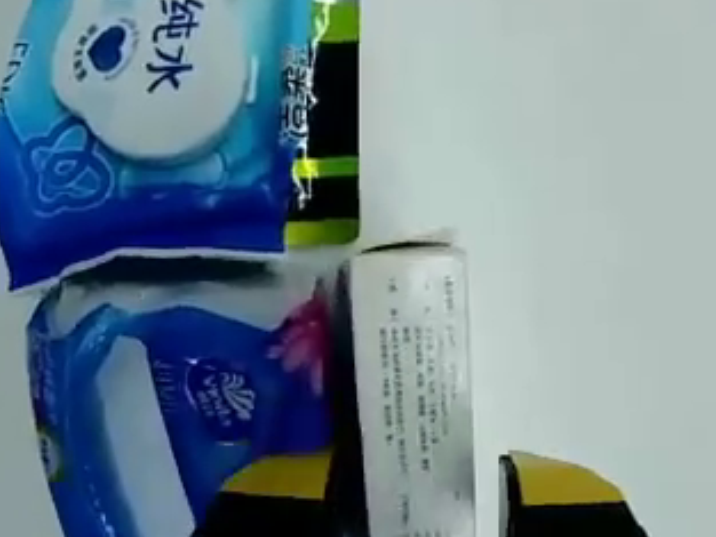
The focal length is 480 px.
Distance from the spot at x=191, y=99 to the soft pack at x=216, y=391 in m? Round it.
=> 0.08 meters
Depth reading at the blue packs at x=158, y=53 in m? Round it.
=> 0.13 meters
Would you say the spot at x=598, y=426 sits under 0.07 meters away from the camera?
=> no
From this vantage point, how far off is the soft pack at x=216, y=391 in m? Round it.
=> 0.11 meters
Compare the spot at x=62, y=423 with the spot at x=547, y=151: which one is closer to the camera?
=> the spot at x=62, y=423
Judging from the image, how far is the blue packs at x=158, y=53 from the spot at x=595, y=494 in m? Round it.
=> 0.16 meters
